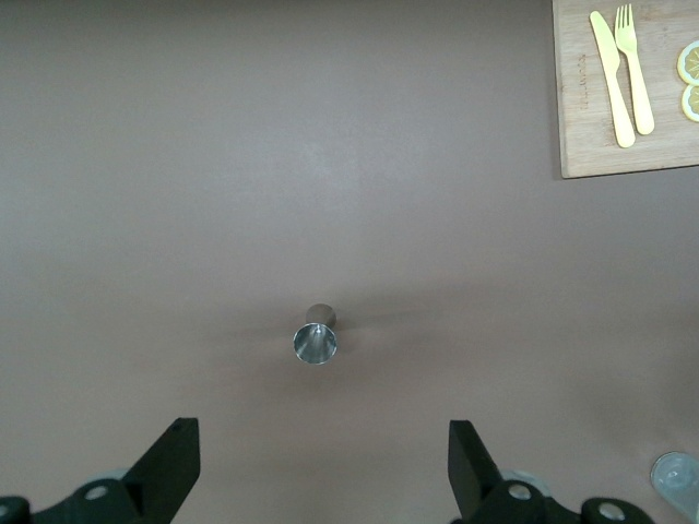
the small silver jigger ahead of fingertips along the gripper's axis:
30.5 cm
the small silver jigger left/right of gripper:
left
